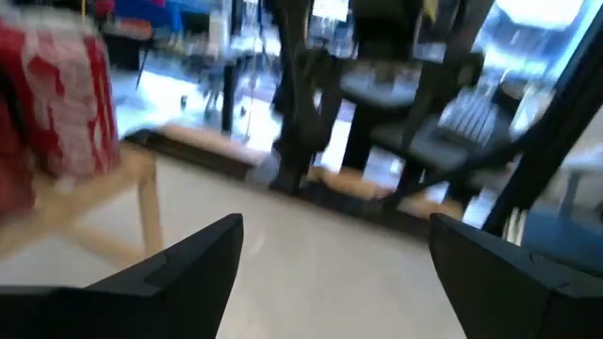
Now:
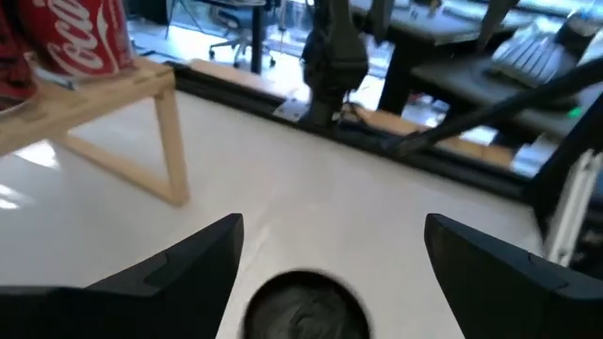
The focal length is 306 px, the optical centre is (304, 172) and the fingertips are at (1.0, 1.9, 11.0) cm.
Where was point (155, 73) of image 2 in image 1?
[140, 166]
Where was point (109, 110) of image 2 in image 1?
[98, 204]
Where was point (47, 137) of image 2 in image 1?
[43, 236]
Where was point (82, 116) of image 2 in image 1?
[75, 212]
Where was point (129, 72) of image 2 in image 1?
[117, 169]
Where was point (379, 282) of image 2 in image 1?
out of view
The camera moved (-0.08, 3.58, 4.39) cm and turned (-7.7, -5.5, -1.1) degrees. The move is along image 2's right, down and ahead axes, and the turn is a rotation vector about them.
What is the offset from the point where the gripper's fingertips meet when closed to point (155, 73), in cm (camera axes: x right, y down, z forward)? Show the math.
Match in image 1: (140, 166)
Lens distortion: small
Without the rotation = (140, 166) rotated by (7.7, 5.5, 1.1) degrees = (175, 123)
Parallax in y = 123 − 73 = 50 px
Pixels from centre = 123 − 172 = -49 px
Depth = (focal length × move down − pixels from centre × move ahead) ÷ parallax = (306 × 3.58 − (-49) × 4.39) ÷ 50 = (1095.48 − (-215.11)) ÷ 50 = 1310.59 ÷ 50 = 26.2 cm
Right of the camera = (x − centre x) × depth ÷ focal length = (155 − 304) × 26.2 ÷ 306 = -12.8 cm
Down from the camera = (y − centre y) × depth ÷ focal length = (73 − 172) × 26.2 ÷ 306 = -8.5 cm
From the fingertips = (right, down, depth) − fingertips = (-12.8, -8.5, 26.2) − (1.0, 1.9, 11.0) = (-13.8, -10.4, 15.2) cm
Between the fingers? no
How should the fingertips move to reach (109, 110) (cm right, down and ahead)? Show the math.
Match in image 1: (98, 204)
Lens distortion: small
Without the rotation = (98, 204) rotated by (7.7, 5.5, 1.1) degrees = (139, 159)
Parallax in y = 159 − 110 = 49 px
Pixels from centre = 159 − 172 = -13 px
Depth = (focal length × move down − pixels from centre × move ahead) ÷ parallax = (306 × 3.58 − (-13) × 4.39) ÷ 49 = (1095.48 − (-57.07)) ÷ 49 = 1152.55 ÷ 49 = 23.5 cm
Right of the camera = (x − centre x) × depth ÷ focal length = (109 − 304) × 23.5 ÷ 306 = -15.0 cm
Down from the camera = (y − centre y) × depth ÷ focal length = (110 − 172) × 23.5 ÷ 306 = -4.8 cm
From the fingertips = (right, down, depth) − fingertips = (-15.0, -4.8, 23.5) − (1.0, 1.9, 11.0) = (-16.0, -6.7, 12.5) cm
Between the fingers? no
